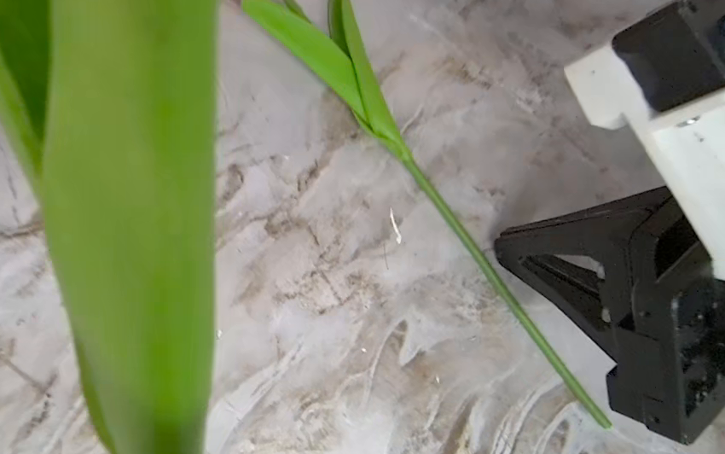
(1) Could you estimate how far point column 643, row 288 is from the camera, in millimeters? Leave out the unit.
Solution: 262
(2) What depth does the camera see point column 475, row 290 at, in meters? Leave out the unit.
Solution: 0.343
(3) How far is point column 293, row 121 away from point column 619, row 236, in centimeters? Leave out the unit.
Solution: 15.2
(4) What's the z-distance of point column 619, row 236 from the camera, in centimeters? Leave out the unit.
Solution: 28.3
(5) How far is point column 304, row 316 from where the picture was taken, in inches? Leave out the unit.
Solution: 12.1
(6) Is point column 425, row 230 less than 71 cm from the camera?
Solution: Yes.
